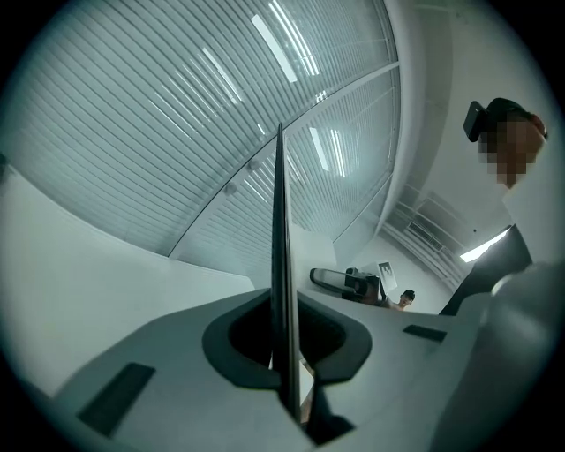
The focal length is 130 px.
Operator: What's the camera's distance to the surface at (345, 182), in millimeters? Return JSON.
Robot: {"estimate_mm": 863}
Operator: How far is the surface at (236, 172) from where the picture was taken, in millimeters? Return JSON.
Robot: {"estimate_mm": 394}
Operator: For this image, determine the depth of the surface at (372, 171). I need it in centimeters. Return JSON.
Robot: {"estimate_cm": 106.4}
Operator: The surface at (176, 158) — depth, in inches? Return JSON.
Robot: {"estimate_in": 11.1}
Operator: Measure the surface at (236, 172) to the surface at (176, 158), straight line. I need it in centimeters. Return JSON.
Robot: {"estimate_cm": 18.0}
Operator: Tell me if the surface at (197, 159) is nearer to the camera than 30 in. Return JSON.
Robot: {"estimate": true}
